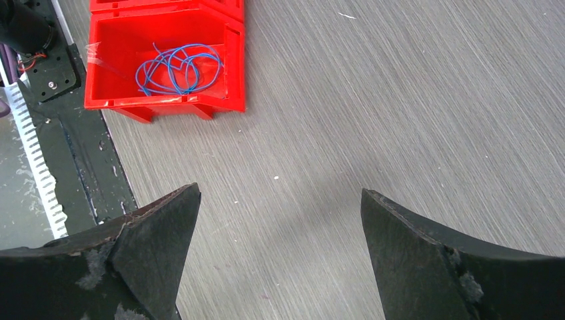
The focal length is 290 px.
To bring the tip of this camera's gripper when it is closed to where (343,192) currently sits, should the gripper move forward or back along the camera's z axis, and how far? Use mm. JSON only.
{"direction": "forward", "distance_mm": 217}

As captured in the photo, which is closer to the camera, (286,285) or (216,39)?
(286,285)

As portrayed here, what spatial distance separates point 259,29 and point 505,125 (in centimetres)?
34.4

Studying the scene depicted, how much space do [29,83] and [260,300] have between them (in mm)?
465

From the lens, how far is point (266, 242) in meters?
0.370

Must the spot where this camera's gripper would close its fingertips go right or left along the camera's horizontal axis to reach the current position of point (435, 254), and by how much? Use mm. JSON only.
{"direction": "right", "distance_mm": 44}

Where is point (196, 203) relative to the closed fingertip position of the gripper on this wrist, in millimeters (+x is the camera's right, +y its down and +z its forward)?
(-43, 5, 0)

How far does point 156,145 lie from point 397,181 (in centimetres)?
32.7

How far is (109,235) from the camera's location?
0.083 m

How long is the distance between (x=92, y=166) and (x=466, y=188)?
1.645 ft

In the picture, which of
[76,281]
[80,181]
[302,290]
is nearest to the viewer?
[76,281]

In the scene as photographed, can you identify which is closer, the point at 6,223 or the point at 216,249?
the point at 216,249

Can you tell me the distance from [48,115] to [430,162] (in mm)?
541

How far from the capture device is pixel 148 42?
384 mm

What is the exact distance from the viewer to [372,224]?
0.131 m

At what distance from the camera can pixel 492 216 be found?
343 mm

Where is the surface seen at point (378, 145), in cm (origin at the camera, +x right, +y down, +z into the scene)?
(12.0, -2.0, 36.8)

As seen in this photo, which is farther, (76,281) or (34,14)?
(34,14)

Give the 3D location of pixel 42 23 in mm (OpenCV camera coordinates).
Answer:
(-351, -200, 415)

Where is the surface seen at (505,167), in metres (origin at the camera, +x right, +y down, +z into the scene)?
(0.270, 0.007, 0.348)

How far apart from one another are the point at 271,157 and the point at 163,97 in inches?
5.85

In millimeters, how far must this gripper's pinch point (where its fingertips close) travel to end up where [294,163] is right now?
229

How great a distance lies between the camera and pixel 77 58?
43.3 cm

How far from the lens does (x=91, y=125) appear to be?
41.7cm

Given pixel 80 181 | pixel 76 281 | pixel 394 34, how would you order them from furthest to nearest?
1. pixel 80 181
2. pixel 394 34
3. pixel 76 281

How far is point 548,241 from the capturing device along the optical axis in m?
0.333

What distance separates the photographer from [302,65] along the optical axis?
0.392 metres
